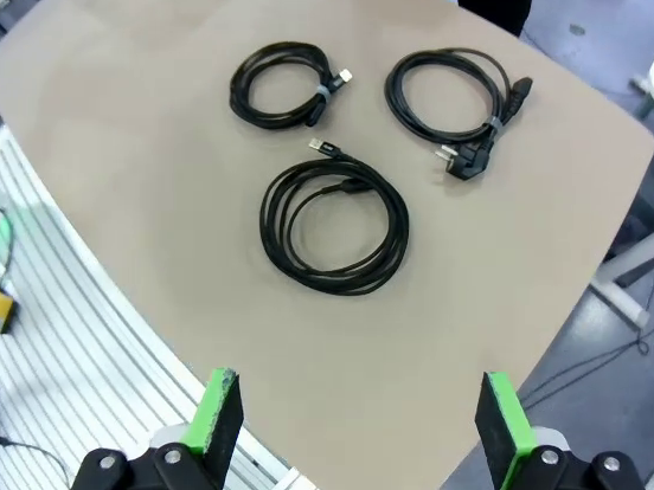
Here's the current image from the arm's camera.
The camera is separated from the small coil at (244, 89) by 20.7 inches.
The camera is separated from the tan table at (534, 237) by 17.0 inches.
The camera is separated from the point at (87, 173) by 21.0 inches.
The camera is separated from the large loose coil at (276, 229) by 18.4 inches.
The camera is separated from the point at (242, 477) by 20.8 inches.
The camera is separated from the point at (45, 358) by 24.3 inches.
